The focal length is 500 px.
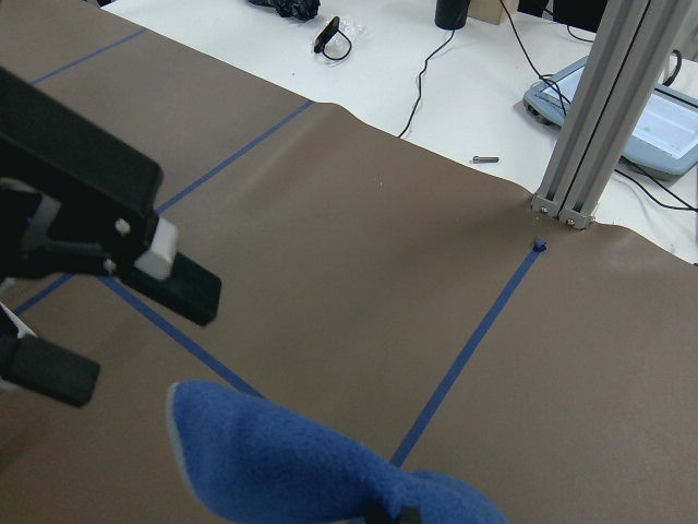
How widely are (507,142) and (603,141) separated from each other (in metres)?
0.38

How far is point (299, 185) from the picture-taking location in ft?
2.13

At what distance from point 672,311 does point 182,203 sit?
1.857 feet

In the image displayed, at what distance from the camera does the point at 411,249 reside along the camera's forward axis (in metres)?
0.58

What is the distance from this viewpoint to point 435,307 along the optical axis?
20.64 inches

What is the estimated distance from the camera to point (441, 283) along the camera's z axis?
0.54 metres

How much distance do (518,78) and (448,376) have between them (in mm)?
750

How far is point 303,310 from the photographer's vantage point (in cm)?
52.4

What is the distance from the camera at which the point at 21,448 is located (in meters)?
0.43

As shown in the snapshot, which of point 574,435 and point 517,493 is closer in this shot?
point 517,493

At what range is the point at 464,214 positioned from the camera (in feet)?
2.00

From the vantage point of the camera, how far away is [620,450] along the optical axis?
1.403ft

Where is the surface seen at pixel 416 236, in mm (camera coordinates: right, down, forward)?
(77, -28, 589)

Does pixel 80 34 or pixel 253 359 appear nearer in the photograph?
pixel 253 359

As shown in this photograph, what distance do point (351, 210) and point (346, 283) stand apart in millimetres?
113

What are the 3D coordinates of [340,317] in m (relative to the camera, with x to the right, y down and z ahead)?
(-0.010, 0.058, 0.518)

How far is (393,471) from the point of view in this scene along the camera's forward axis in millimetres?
184

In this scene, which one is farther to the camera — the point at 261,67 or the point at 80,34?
the point at 261,67

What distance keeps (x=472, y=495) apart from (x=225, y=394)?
0.11 metres

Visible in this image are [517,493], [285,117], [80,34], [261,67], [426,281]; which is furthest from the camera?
[261,67]

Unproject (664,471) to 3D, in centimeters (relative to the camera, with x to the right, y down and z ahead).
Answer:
(26.1, 17.5, 41.6)

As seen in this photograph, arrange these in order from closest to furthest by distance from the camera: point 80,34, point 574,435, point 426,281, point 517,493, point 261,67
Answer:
point 517,493 < point 574,435 < point 426,281 < point 80,34 < point 261,67

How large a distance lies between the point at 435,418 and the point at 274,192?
0.34 meters
